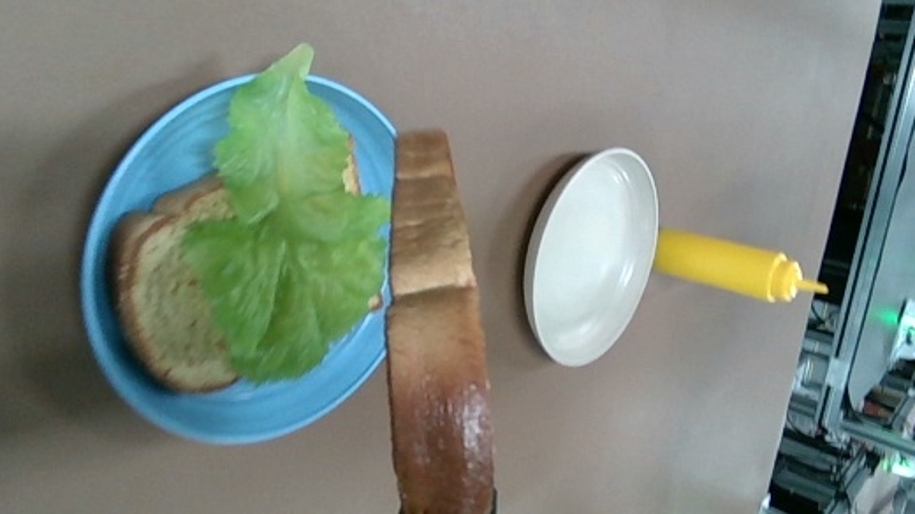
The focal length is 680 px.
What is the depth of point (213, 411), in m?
0.370
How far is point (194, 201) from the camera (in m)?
0.328
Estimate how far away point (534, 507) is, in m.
0.692
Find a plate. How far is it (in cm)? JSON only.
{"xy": [588, 261], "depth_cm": 64.6}
